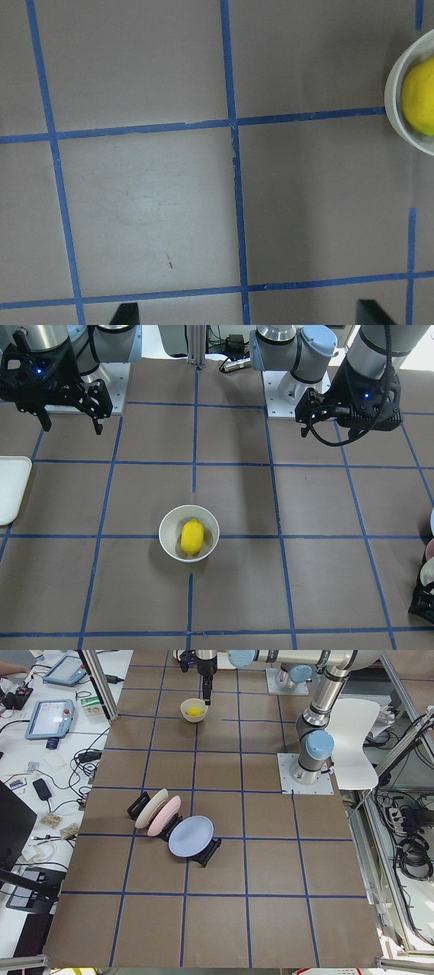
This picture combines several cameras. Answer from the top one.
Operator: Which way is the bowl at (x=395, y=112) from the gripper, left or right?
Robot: right
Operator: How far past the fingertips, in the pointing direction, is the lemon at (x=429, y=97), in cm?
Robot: ~26.1 cm
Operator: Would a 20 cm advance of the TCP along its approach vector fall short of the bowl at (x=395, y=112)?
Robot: yep
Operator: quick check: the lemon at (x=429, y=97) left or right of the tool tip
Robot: right
